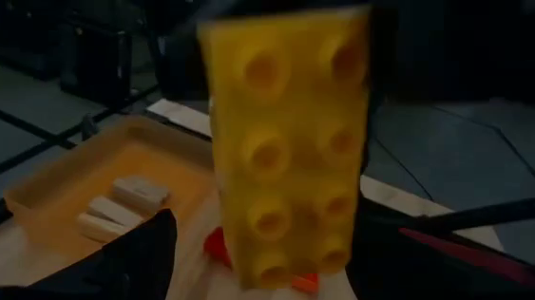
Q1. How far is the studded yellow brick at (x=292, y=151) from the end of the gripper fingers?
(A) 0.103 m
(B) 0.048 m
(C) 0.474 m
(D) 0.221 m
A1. B

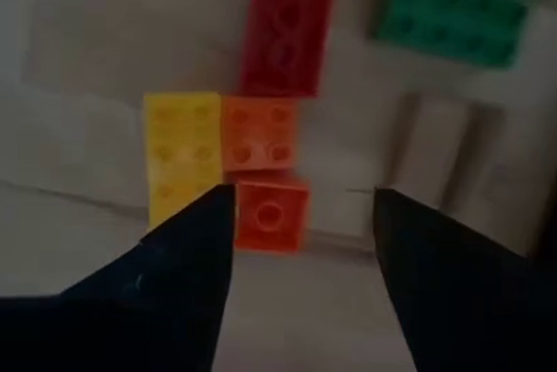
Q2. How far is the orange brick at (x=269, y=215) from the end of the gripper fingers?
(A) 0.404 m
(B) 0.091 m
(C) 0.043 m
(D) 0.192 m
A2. B

